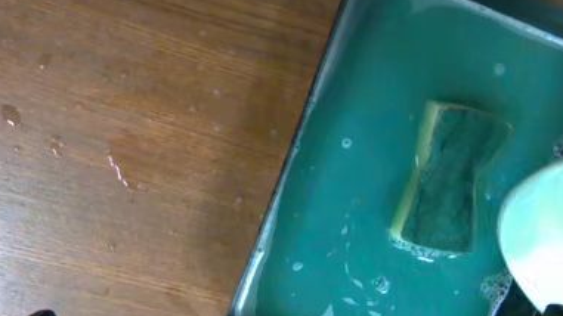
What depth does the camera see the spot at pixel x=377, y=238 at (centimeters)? approx. 32.3 cm
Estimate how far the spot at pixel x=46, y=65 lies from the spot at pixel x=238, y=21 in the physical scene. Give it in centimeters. approx. 12.5 cm
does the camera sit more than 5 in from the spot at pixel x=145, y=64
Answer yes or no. yes
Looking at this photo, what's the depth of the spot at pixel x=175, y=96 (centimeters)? approx. 31.5 cm
